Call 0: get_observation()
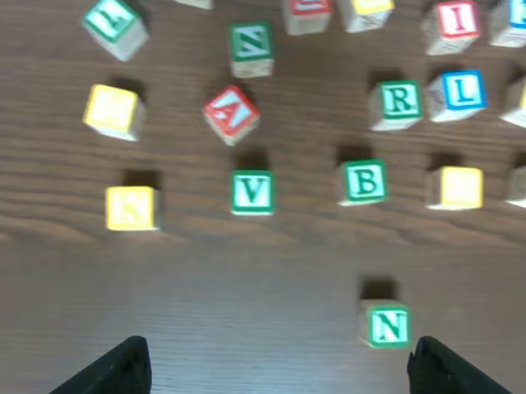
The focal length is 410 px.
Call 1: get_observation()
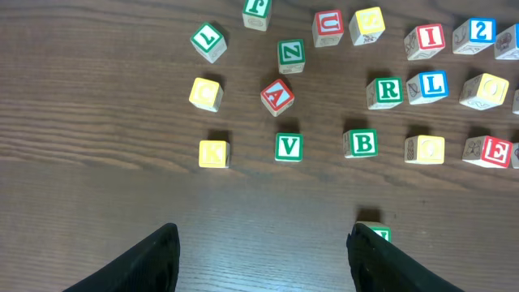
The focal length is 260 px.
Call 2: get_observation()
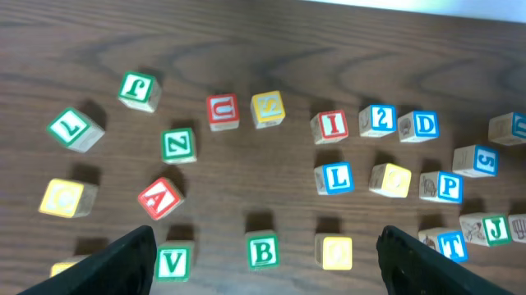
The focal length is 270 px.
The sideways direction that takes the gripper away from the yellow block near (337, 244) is left.
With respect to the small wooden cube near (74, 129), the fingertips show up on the right side of the frame.
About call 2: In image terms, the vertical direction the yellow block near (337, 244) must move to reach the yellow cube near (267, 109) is up.
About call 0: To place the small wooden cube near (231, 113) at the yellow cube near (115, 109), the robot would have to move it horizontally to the left in the image.
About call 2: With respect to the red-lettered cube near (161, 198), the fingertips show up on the right side of the frame.
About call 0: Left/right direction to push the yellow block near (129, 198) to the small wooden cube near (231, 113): right.
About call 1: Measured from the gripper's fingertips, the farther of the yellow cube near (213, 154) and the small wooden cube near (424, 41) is the small wooden cube.
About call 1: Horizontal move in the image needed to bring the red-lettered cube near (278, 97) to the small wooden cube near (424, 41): right.
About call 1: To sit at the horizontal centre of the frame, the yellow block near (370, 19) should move left.
